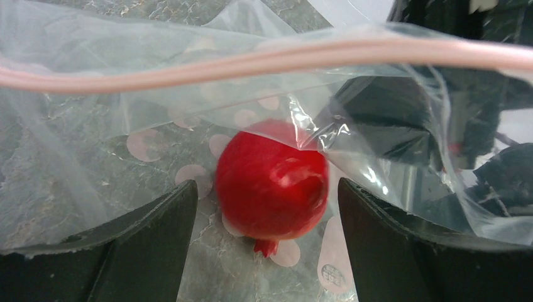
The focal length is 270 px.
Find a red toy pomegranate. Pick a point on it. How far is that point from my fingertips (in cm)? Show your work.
Where the fingertips would meet: pixel (267, 186), depth ≈ 14.9 cm
Red toy pomegranate: pixel (271, 185), depth ≈ 14.4 cm
Ahead = object depth - fingertip depth = 14.4 - 14.9 = -0.5 cm
Right of the fingertips ≈ 0.2 cm
Down from the fingertips ≈ -0.1 cm
Straight-line distance = √(ahead² + right² + down²) = √((-0.5)² + 0.2² + (-0.1)²) = 0.5 cm
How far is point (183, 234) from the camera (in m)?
0.123
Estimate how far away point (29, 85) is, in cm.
16.1
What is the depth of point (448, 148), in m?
0.132
